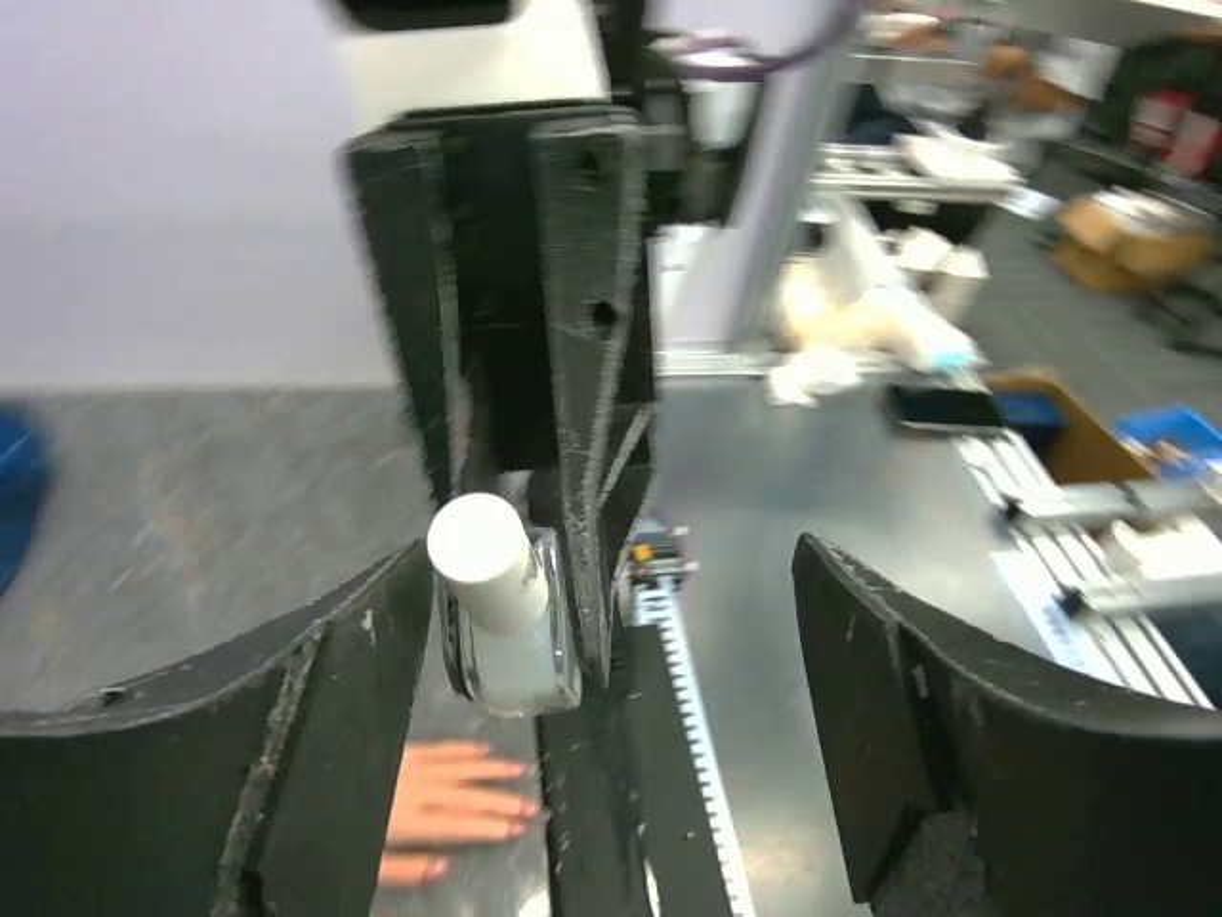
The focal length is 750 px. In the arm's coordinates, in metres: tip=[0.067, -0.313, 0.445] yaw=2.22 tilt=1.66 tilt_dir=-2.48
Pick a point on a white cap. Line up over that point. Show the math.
White cap: at (482, 554)
Where the gripper would land: (607, 604)
Offset right in the picture ≈ -0.023 m
Offset up in the picture ≈ -0.017 m (as if seen from straight overhead; perspective puts the point's pixel above the landing spot)
Picture right, in the arm's axes = (cos(yaw), sin(yaw)) = (cos(2.22), sin(2.22)) = (-0.605, 0.797)
Picture up, in the arm's axes = (-sin(yaw), cos(yaw)) = (-0.797, -0.605)
Move = offset right × picture right + offset up × picture up = -0.023 × (-0.605, 0.797) + (-0.017) × (-0.797, -0.605) = (0.027, -0.008) m
Target = tip + move = (0.067, -0.313) + (0.027, -0.008) = (0.094, -0.321) m
Length of the move = √(0.027² + (-0.008)²) = 0.028 m
Lined up before the move (within 0.02 m)? 0.028 ≥ 0.02, so no
